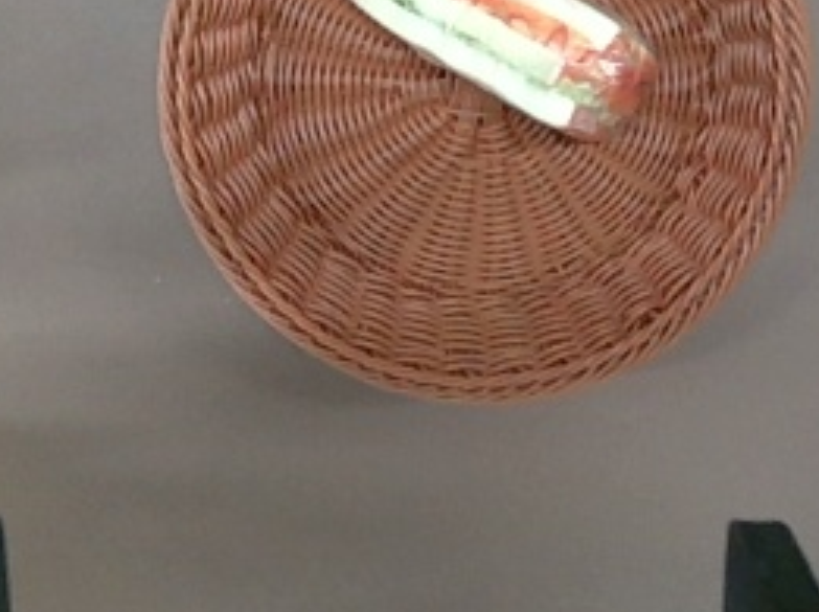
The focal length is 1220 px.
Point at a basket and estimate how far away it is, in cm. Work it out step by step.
Pixel: (469, 255)
Edge pixels: (161, 78), (808, 78)
Size in pixels = 808 - 161 = 647 px
True size ~ 29.1 cm
Distance = focal length * true size / size in pixels = 1220 * 29.1 / 647 = 54.9 cm
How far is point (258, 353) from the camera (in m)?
0.628
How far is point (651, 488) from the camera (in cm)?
64.2
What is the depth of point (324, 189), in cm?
60.0
